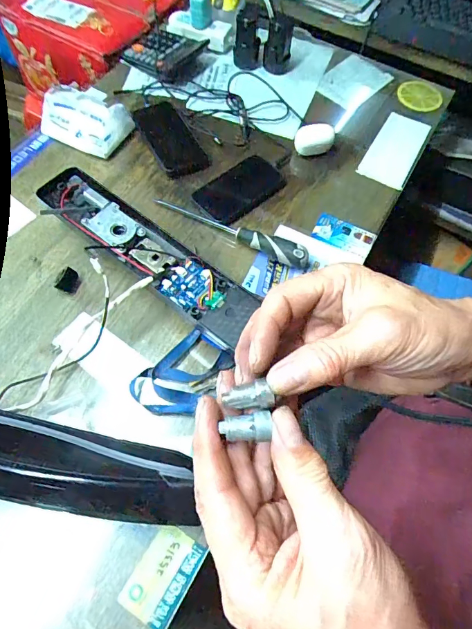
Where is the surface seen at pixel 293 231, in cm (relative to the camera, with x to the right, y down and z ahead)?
(8.9, -12.7, 60.7)

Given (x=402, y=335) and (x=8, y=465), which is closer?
(x=402, y=335)

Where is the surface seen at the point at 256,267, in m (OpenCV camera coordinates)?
(0.030, -0.070, 0.581)

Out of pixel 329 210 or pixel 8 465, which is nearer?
pixel 8 465

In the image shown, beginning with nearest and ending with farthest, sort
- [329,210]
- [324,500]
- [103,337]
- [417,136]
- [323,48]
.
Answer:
1. [324,500]
2. [103,337]
3. [329,210]
4. [417,136]
5. [323,48]

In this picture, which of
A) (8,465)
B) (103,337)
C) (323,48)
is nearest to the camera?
(8,465)

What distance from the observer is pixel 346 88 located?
792mm

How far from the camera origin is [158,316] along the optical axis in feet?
1.768

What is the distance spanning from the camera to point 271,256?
0.576m

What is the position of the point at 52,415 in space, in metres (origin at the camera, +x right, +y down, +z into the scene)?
(-0.213, 0.118, 0.461)

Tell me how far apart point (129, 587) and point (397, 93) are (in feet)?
2.979

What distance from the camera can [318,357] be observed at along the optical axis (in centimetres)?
19.7

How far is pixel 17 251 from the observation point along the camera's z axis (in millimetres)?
593

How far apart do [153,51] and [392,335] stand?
2.734ft

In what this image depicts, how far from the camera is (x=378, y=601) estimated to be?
0.539 ft

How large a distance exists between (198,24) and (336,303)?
2.752ft

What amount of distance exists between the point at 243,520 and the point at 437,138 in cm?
96.2

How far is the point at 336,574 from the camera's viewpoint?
165 mm

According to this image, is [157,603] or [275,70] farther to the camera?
[275,70]

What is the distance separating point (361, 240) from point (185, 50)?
0.553 m

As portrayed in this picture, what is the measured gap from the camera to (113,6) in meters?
0.886

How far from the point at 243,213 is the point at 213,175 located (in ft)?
0.300

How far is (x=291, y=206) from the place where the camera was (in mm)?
641
